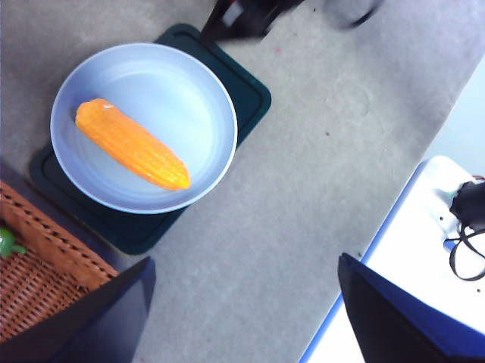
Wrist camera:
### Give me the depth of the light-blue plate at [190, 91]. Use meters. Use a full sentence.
The light-blue plate at [190, 91] is at a depth of 0.439 meters.

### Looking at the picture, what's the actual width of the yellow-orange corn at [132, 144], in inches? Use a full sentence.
Side to side, the width of the yellow-orange corn at [132, 144] is about 1.8 inches.

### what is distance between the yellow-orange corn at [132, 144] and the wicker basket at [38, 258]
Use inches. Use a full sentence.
The wicker basket at [38, 258] lies at a distance from the yellow-orange corn at [132, 144] of about 6.0 inches.

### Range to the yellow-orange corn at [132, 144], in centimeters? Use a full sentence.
From where the picture was taken, the yellow-orange corn at [132, 144] is about 36.8 centimeters away.

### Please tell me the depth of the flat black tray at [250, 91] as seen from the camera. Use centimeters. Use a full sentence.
From the viewpoint of this photo, the flat black tray at [250, 91] is 45.7 centimeters away.

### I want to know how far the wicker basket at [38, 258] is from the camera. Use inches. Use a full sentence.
The range from the camera to the wicker basket at [38, 258] is 14.1 inches.

